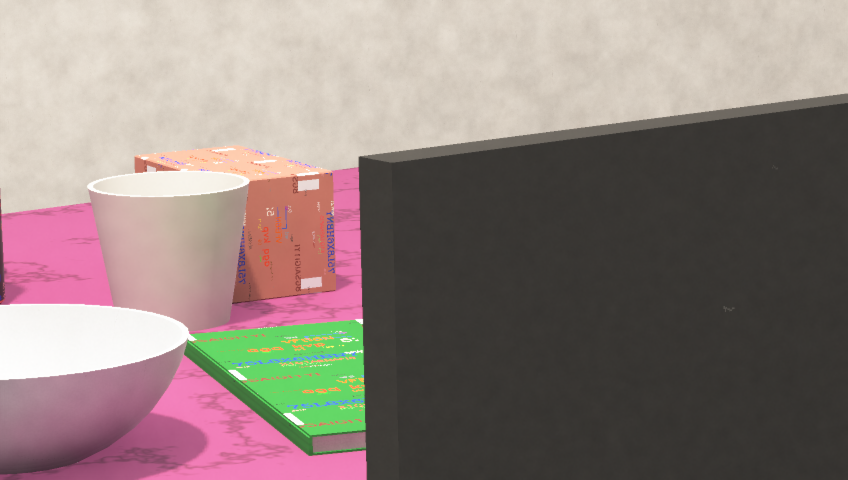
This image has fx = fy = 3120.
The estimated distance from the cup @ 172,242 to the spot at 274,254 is 0.1 meters.
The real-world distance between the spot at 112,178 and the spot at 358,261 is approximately 0.2 meters.
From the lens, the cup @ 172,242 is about 1.7 meters away.
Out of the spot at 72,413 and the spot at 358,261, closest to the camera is the spot at 72,413.
